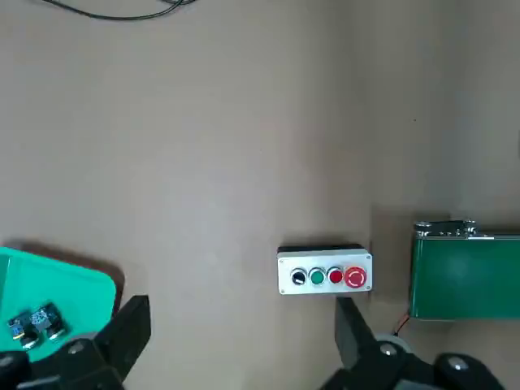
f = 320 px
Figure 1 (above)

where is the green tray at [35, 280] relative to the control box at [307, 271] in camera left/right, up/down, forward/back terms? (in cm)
Left 56.3 centimeters, down 4.1 centimeters and forward 9.1 centimeters.
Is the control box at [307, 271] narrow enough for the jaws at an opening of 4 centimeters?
No.
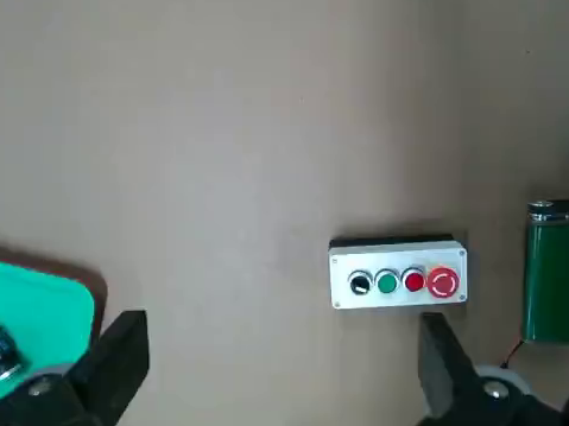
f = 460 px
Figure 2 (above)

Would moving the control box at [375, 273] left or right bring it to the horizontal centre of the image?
Left.
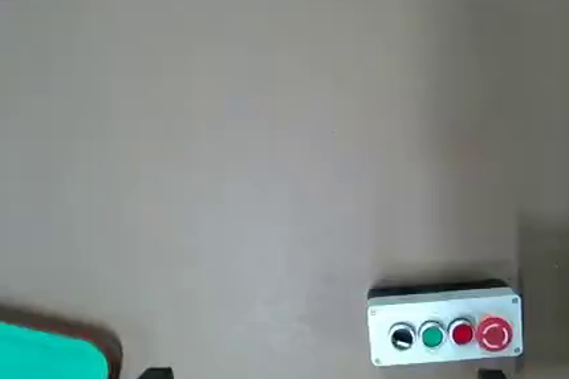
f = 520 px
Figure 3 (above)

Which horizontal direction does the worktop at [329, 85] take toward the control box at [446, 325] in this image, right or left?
Right.
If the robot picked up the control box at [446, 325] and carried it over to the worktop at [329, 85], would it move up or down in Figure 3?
Up.
